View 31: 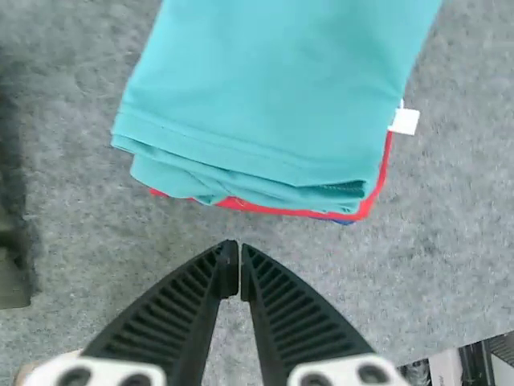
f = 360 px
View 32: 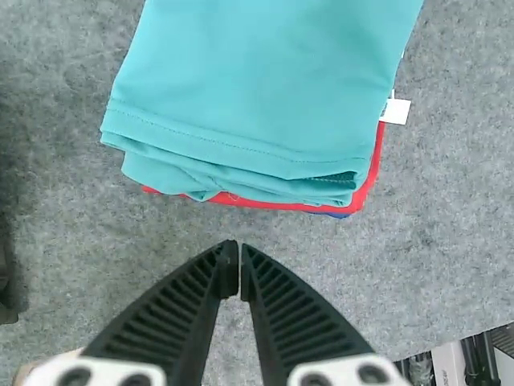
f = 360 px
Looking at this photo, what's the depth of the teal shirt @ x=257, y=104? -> 0.193 m
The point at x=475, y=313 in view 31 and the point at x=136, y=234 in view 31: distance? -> 0.301 m
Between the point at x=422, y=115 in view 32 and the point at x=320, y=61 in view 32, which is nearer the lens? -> the point at x=320, y=61 in view 32
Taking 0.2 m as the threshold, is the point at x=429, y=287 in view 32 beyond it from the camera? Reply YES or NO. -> YES
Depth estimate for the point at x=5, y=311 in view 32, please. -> 0.250 m
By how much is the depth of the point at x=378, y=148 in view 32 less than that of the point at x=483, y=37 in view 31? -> 0.073 m
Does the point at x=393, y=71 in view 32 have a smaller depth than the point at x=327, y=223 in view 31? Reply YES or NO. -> YES
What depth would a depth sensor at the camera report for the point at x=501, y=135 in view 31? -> 0.304 m
